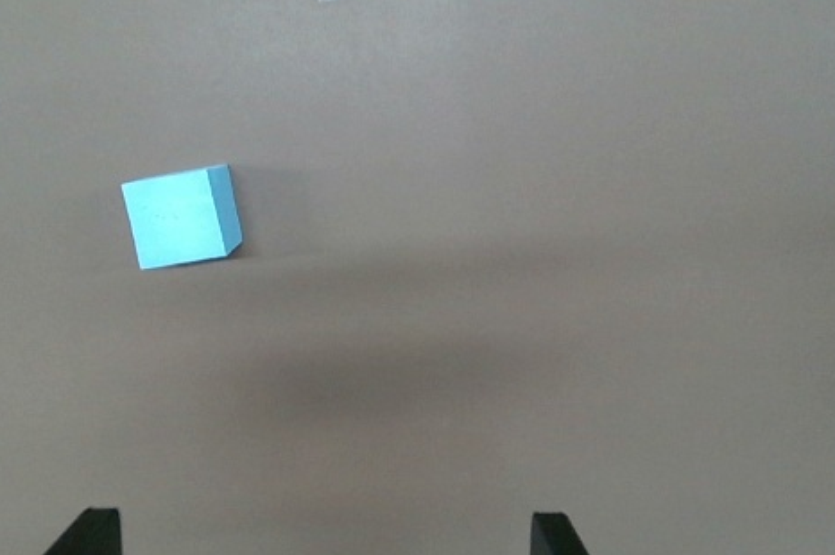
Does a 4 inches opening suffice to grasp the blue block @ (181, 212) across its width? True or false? true
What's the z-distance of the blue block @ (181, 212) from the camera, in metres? Roughly 0.460 metres.
